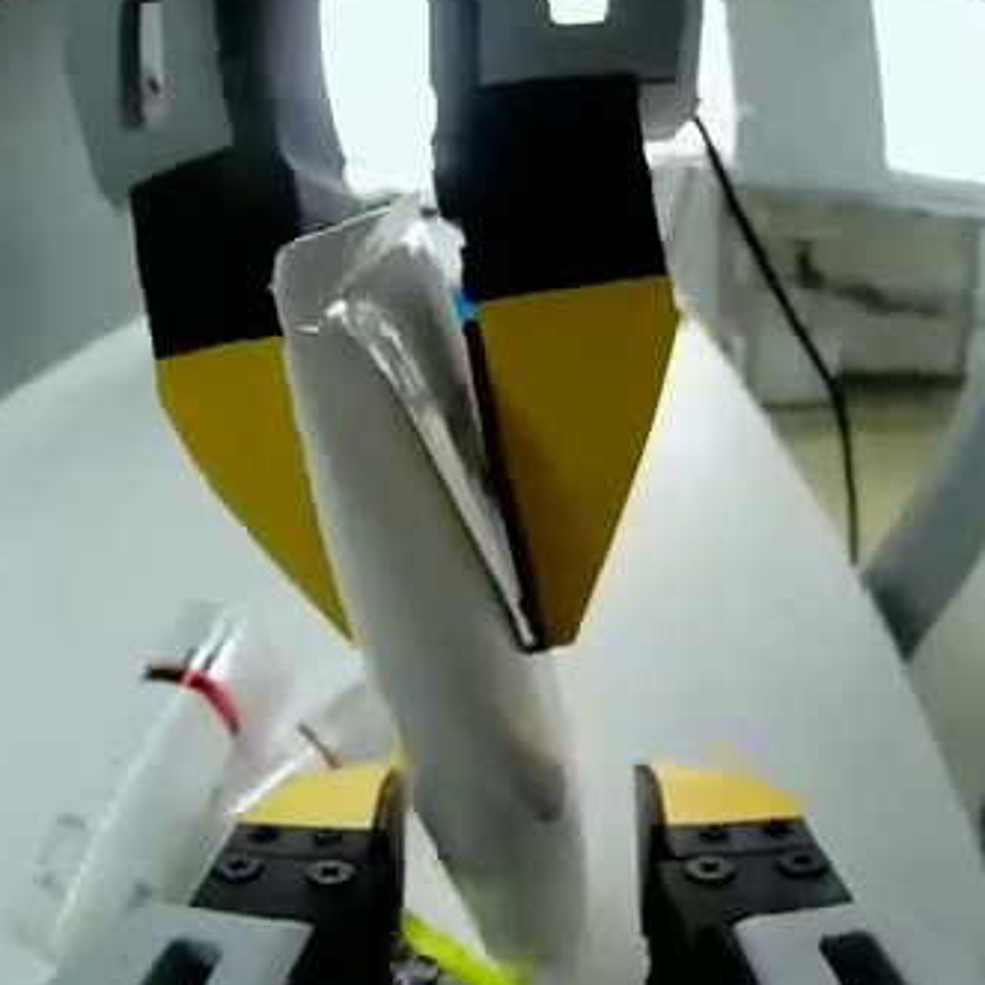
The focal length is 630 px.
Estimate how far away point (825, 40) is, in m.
1.426
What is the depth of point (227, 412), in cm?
6.9
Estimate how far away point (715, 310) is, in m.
1.910
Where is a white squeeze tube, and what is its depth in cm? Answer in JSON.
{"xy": [432, 554], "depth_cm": 6.7}
